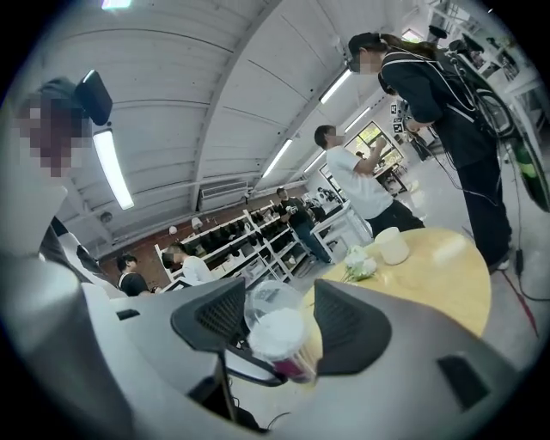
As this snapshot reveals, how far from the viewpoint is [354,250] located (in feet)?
1.30

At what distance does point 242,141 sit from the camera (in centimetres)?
229.9

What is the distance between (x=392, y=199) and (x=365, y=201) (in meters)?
0.21

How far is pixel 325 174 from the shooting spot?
442.8 centimetres

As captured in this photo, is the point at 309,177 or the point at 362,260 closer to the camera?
the point at 362,260

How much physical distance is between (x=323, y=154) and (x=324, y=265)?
12.157 feet

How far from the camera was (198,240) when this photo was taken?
2.14 m

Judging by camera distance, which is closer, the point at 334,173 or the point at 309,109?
the point at 334,173

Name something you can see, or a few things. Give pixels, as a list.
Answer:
- swab tops (277, 333)
- lid (271, 301)

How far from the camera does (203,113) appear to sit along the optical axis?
52.27 inches

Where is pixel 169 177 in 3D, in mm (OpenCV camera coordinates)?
(-1938, -699, 1824)

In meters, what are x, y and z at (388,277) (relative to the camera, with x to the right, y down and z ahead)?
(0.312, 0.172, 0.287)

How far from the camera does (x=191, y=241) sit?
6.719 ft

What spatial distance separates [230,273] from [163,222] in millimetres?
1904

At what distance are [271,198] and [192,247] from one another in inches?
118.18

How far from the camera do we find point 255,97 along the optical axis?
157.6 centimetres

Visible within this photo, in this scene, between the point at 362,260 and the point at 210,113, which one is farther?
the point at 210,113

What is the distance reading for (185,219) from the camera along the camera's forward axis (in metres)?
2.63
